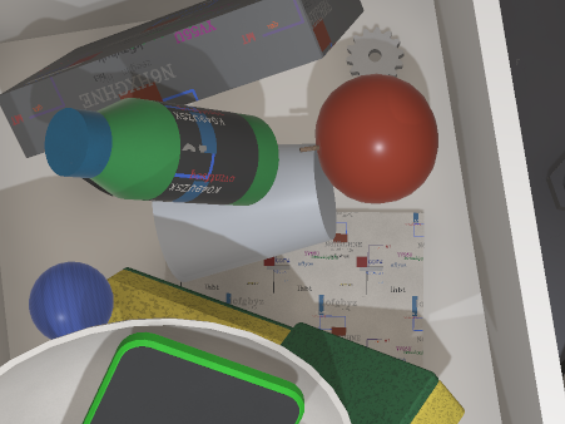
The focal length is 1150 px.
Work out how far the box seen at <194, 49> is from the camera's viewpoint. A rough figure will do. 561 mm
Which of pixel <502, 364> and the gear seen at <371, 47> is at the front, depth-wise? Pixel <502, 364>
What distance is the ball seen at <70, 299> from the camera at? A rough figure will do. 590 mm
